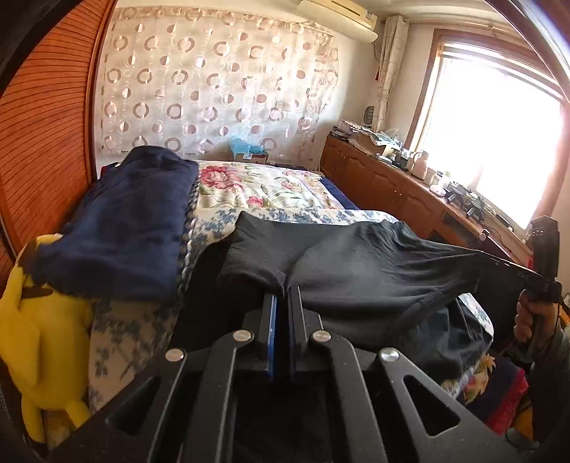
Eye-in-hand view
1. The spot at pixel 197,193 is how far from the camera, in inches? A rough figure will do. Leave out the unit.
13
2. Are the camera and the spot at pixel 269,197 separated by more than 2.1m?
No.
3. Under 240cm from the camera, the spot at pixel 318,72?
Yes.
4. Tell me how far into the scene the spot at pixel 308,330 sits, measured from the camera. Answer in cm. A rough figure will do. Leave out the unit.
8
